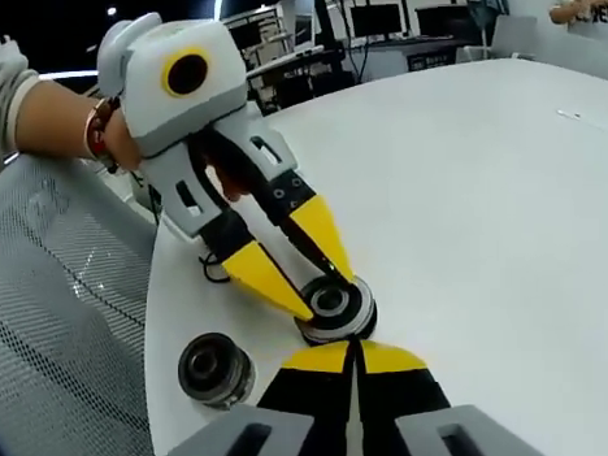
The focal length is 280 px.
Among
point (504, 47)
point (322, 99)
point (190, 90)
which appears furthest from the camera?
point (504, 47)

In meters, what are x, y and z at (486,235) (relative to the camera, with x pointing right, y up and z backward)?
(0.118, -0.007, -0.151)

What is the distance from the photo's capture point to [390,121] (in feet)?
1.15

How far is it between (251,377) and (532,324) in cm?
14.7

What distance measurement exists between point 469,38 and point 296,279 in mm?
2684

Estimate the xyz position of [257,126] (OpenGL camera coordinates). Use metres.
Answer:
(-0.030, 0.062, -0.160)

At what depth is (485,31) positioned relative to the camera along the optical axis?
59.85 inches

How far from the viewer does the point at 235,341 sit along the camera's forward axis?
6.06 inches

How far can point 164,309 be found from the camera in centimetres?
19.5

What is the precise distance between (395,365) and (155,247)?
277 mm

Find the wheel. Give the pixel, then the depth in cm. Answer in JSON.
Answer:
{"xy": [337, 305], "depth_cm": 12.9}

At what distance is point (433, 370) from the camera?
0.10m

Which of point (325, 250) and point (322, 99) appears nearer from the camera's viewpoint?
point (325, 250)

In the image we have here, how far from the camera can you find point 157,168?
143 mm

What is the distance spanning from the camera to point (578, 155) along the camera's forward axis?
0.17m

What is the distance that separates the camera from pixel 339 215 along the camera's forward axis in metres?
0.22

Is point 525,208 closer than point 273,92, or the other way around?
point 525,208

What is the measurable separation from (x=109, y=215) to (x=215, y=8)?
5.59m
